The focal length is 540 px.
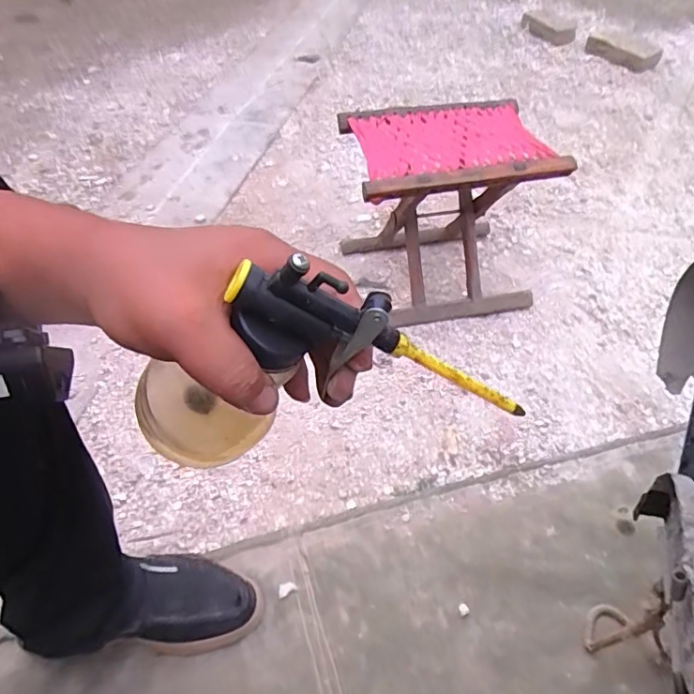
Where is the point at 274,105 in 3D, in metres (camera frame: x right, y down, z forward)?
(-0.215, -0.713, 1.588)

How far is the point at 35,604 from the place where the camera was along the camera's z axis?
50.2 cm

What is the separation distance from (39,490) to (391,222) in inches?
29.20

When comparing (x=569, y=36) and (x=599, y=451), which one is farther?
(x=569, y=36)

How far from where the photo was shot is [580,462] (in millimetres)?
776

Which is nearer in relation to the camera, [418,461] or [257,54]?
[418,461]

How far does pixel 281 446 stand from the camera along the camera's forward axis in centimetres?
80.4

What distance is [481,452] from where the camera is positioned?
0.80 meters

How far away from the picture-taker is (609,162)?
1302 mm

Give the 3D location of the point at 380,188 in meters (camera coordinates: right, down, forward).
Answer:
(0.047, -0.227, 0.767)

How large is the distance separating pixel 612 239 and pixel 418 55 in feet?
3.14

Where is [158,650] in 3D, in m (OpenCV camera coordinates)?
(-0.214, 0.344, 0.609)

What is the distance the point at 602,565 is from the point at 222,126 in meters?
1.37

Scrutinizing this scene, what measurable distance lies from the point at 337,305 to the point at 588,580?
1.943ft

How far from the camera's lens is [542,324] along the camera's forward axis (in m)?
0.98

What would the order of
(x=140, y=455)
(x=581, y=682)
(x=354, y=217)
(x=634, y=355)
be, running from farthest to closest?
(x=354, y=217) → (x=634, y=355) → (x=140, y=455) → (x=581, y=682)

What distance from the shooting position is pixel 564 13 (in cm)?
192.2

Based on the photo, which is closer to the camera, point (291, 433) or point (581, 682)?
point (581, 682)

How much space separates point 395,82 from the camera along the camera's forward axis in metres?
1.61

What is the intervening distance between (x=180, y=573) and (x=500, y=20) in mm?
2044

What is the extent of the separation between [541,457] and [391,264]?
0.47 m

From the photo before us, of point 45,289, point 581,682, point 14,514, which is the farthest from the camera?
point 581,682

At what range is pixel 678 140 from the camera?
1.37m
